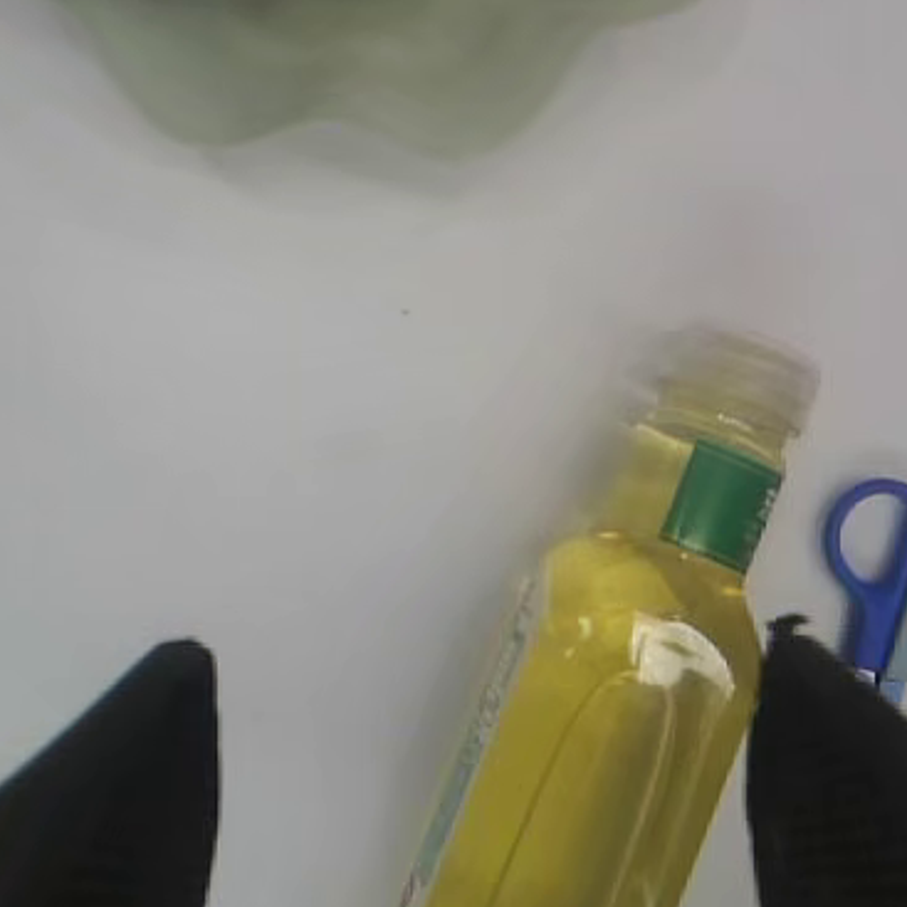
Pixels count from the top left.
**Question:** How far must the end effector travel sideways and vertically to aim directly at the bottle?
**Answer:** Right: 25 mm / down: 121 mm

**Question:** If the gripper were to line up with the blue scissors, would it shift left or right?
**Answer:** Right

**Question:** Suppose you drive the end effector forward by 70 mm. Would you still come up short of the bottle?
**Answer:** Yes

**Question:** what's the forward distance to the blue scissors from the fingertips along the tool axis
**Answer:** 202 mm

